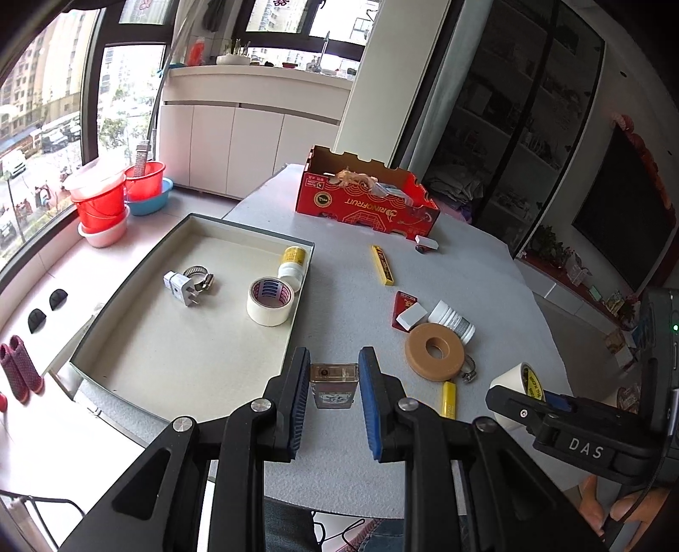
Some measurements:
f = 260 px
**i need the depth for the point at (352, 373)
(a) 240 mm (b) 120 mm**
b

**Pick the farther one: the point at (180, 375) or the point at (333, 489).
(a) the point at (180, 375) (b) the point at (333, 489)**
a

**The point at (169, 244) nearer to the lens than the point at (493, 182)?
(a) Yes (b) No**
a

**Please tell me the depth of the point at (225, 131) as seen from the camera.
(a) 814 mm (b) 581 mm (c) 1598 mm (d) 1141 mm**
d

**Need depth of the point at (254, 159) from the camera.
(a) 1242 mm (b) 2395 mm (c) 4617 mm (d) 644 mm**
a

